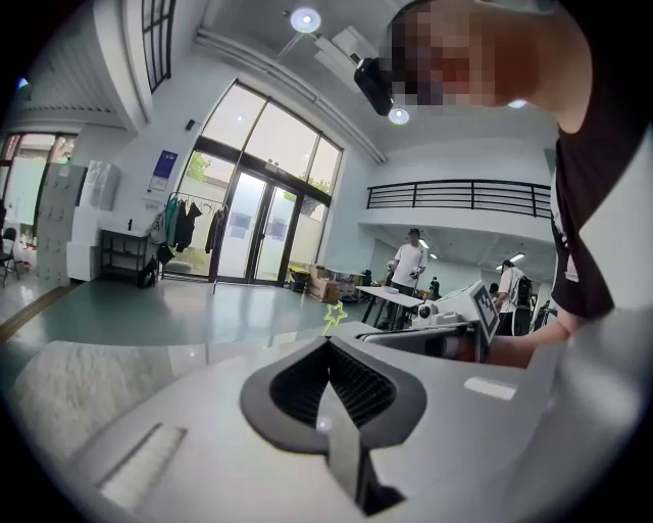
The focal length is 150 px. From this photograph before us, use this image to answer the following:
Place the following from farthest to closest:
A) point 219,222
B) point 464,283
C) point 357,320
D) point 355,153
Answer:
point 464,283
point 355,153
point 357,320
point 219,222

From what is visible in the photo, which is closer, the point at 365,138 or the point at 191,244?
the point at 191,244

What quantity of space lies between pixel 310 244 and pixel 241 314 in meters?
2.596

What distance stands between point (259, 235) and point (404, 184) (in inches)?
161.82

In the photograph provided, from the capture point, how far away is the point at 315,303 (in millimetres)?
3150

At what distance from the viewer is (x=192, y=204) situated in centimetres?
192.7

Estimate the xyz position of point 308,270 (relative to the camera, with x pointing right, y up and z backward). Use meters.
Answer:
(-0.441, -0.222, -3.985)

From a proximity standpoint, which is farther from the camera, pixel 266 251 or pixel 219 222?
pixel 266 251

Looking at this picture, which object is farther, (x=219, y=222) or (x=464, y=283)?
(x=464, y=283)

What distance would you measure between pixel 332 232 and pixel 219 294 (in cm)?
301.2

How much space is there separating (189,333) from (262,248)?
7.641 feet

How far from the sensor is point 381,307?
2.033m

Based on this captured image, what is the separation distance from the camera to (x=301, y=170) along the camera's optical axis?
11.494 ft

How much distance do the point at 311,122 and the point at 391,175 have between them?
2.810 m

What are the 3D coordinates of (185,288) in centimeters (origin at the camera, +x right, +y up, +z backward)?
(-230.7, -44.3, -200.6)

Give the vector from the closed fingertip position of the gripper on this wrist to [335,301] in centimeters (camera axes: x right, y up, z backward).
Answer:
(21.5, -88.8, -343.0)

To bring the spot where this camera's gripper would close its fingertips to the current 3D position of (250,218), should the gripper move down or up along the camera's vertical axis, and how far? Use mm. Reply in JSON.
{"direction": "up", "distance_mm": 961}

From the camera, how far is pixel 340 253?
4478 mm

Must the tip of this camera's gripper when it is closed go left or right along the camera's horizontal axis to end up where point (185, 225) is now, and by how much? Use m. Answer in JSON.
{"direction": "left", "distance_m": 2.150}

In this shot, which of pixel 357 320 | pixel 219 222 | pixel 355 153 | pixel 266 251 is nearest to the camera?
pixel 219 222

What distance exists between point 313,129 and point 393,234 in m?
4.510

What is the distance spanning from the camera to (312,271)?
376.7 cm

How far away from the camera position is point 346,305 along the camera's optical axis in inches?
136.76

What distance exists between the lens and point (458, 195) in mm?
2861

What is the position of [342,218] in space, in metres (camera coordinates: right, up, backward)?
(0.476, 1.245, -4.298)

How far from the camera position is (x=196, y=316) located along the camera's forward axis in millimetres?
1500

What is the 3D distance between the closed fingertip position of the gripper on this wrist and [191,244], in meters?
3.298
